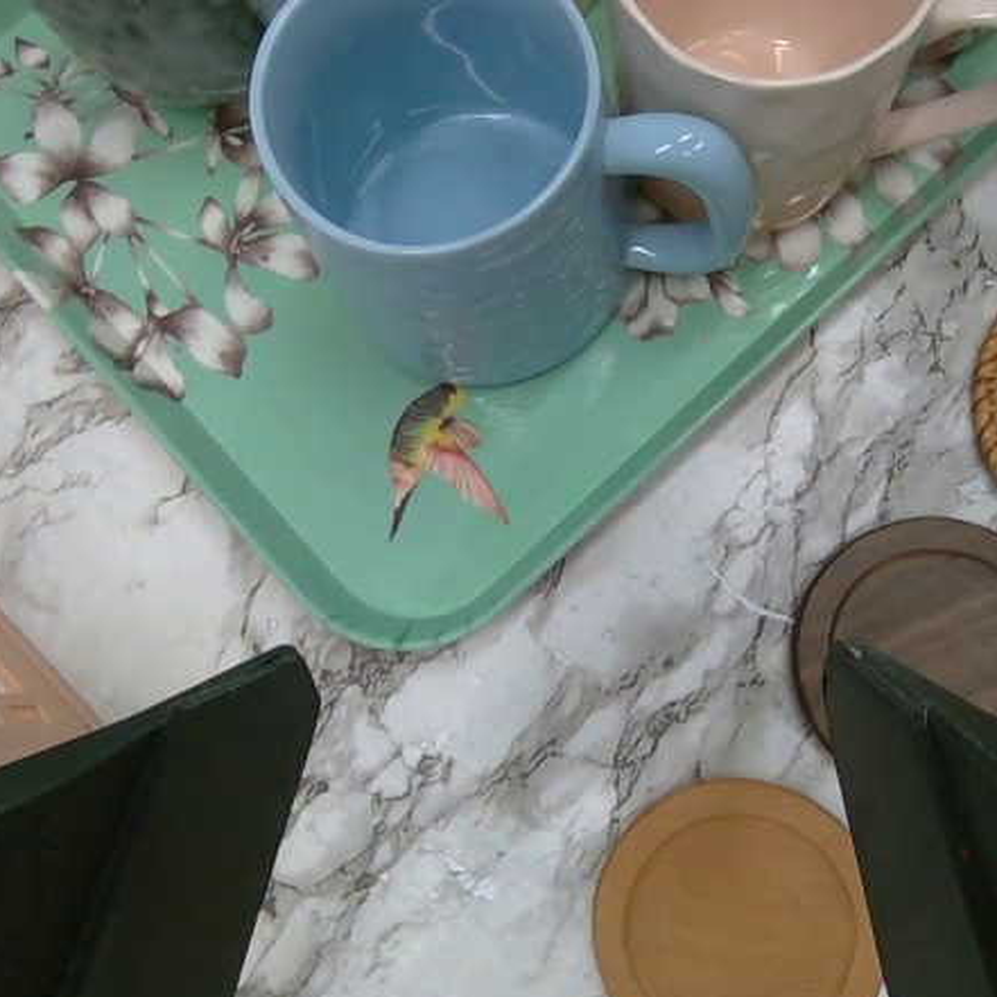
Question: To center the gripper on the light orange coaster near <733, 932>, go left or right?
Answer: right

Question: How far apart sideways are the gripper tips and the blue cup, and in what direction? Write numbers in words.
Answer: five centimetres to the left

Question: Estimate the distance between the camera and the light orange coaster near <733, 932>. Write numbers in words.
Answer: twenty-seven centimetres

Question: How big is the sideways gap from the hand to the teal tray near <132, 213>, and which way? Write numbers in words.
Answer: sixteen centimetres to the left

